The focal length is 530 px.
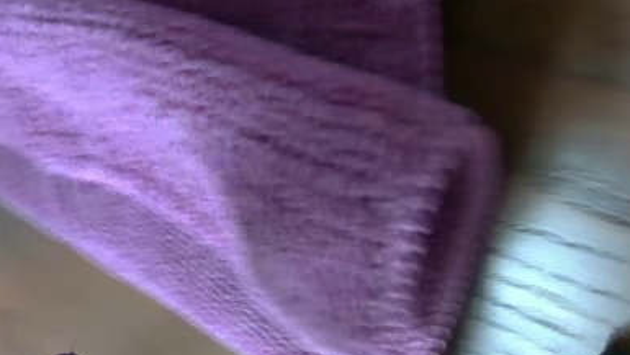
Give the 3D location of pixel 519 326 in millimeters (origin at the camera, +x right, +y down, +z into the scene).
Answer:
(40, 29, 100)

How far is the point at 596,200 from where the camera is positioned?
82 mm

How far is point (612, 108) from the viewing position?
76 mm

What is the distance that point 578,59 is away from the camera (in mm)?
77

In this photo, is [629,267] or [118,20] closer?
[629,267]

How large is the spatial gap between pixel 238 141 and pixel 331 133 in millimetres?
20

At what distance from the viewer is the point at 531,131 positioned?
0.09m

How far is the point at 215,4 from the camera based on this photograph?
113 millimetres

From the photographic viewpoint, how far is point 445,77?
91 mm

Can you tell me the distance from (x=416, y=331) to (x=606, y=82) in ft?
0.16

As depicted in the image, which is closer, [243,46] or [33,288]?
[243,46]

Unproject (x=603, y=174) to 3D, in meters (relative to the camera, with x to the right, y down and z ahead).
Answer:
(0.044, -0.001, 0.080)

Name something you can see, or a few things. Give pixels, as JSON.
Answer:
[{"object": "cloth", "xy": [192, 187]}]

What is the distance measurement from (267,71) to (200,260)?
0.06 metres

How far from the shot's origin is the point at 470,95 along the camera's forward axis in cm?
9.0

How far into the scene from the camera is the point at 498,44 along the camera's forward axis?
0.08 meters

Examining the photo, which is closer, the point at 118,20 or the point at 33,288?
the point at 118,20

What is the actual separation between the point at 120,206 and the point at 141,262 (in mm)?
17
